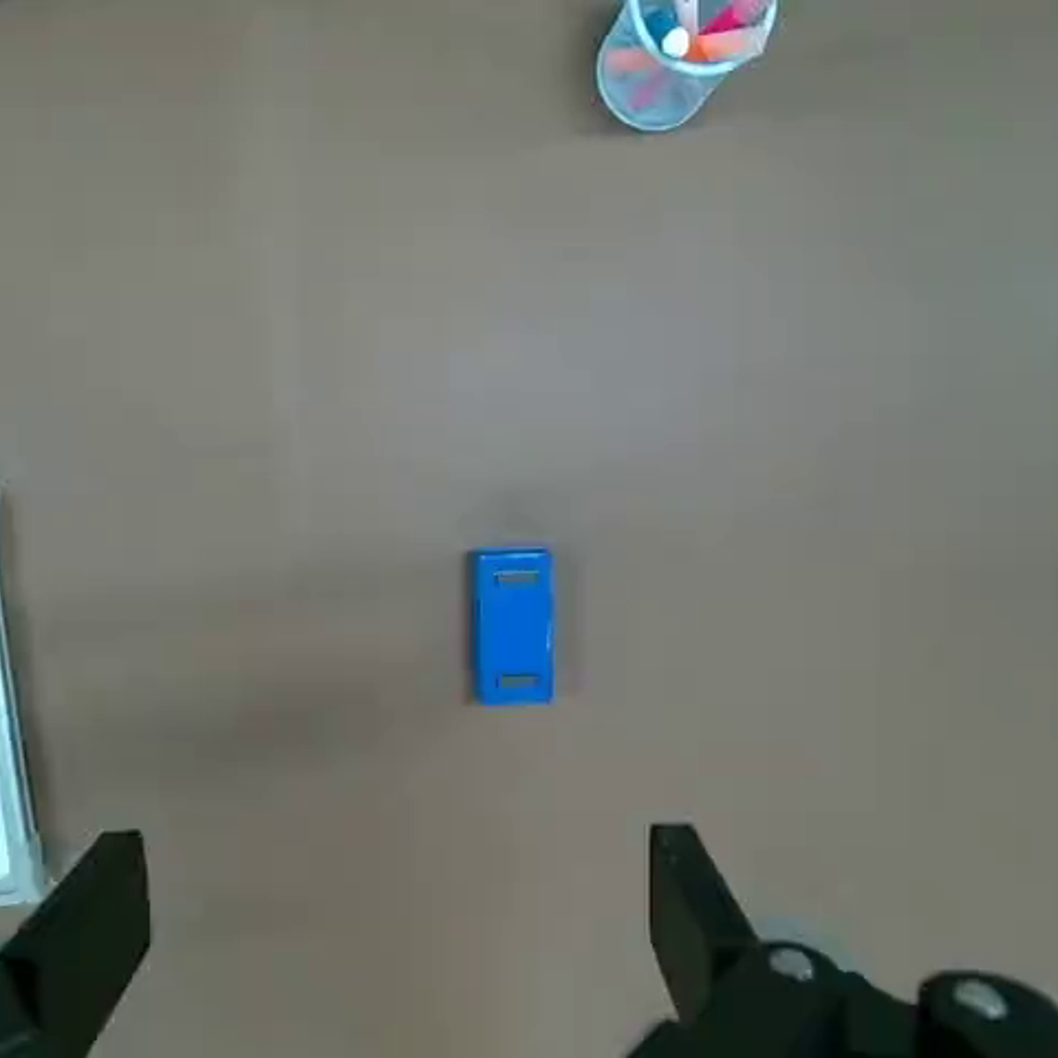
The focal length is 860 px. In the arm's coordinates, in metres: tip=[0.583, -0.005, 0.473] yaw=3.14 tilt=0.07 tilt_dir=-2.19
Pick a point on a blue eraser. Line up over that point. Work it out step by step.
Blue eraser: pixel (510, 574)
Spot straight below the gripper: (418, 570)
Offset right in the image ≈ 0.064 m
Offset up in the image ≈ 0.000 m
Image right, in the arm's axes = (cos(yaw), sin(yaw)) = (cos(3.14), sin(3.14)) = (-1.000, 0.002)
Image up, in the arm's axes = (-sin(yaw), cos(yaw)) = (-0.002, -1.000)
Move = offset right * image right + offset up * image up = 0.064 * (-1.000, 0.002) + 0.000 * (-0.002, -1.000) = (-0.064, 0.000) m
Goal = tip + move = (0.583, -0.005) + (-0.064, 0.000) = (0.519, -0.005) m
Distance to move = sqrt((-0.064)^2 + 0.000^2) = 0.064 m
Lined up already (within 0.02 m)? 0.064 >= 0.02, so no
